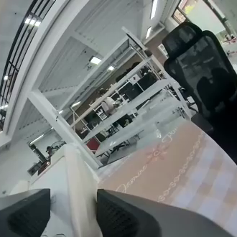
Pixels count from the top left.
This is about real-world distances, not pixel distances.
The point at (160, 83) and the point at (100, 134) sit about two hundred five centimetres from each other.
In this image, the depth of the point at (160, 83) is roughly one hundred eighty-three centimetres.
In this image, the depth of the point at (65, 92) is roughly three hundred ninety-six centimetres.
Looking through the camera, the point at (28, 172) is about three hundred twenty-six centimetres away.
